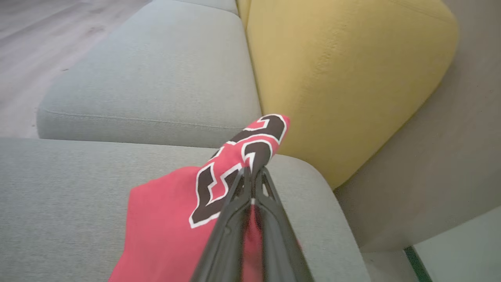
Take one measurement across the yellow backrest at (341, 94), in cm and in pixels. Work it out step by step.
Real size: about 41.5 cm
Opposite edges: (259, 94), (430, 94)
Apparent size = 430 - 259 = 171 px
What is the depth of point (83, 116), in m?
0.416
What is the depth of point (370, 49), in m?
0.324
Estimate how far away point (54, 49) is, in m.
1.212
